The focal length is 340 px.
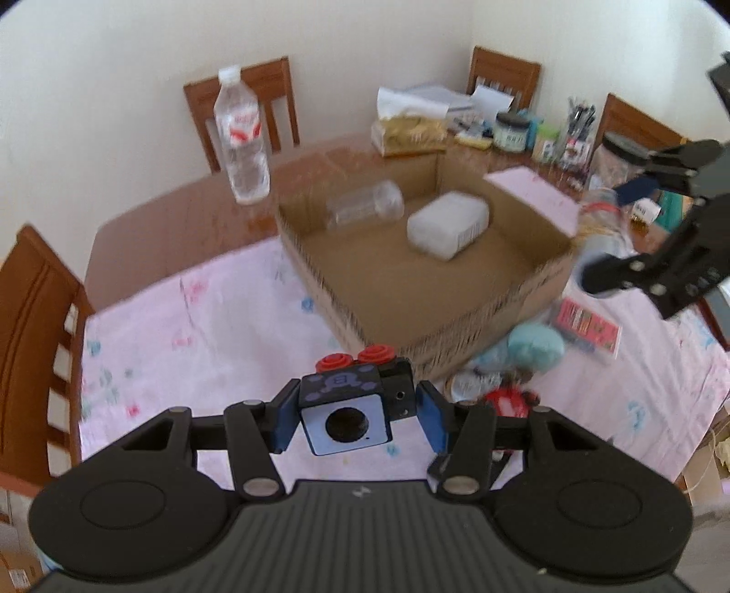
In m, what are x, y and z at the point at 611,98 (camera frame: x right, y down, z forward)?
(0.866, -0.723, 0.764)

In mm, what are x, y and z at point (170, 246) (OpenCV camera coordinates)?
(-289, -92, 451)

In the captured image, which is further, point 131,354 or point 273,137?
point 273,137

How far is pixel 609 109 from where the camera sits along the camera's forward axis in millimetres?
797

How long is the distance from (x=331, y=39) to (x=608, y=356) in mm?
1357

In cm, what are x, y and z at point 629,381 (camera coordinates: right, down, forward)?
(28.2, 7.9, 26.9)

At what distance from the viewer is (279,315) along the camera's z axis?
1.147 ft

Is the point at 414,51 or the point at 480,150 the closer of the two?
the point at 480,150

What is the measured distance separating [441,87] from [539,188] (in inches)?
43.78

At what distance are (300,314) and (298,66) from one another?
116.4 cm

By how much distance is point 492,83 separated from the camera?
4.010 ft

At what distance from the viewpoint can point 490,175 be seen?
0.537 meters

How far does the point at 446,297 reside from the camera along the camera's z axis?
1.103 ft

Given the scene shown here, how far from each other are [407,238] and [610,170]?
360mm

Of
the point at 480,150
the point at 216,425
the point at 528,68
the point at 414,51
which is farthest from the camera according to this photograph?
the point at 414,51

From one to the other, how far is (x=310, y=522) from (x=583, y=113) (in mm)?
725

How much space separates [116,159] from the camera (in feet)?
3.009

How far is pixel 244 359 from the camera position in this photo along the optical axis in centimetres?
31.3

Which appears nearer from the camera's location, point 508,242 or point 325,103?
point 508,242

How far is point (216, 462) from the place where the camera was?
0.800 feet

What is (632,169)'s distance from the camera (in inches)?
14.02

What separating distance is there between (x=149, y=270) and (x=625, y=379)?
2.016ft

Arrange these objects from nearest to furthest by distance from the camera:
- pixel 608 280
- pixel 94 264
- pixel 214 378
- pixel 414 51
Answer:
pixel 608 280 → pixel 214 378 → pixel 94 264 → pixel 414 51
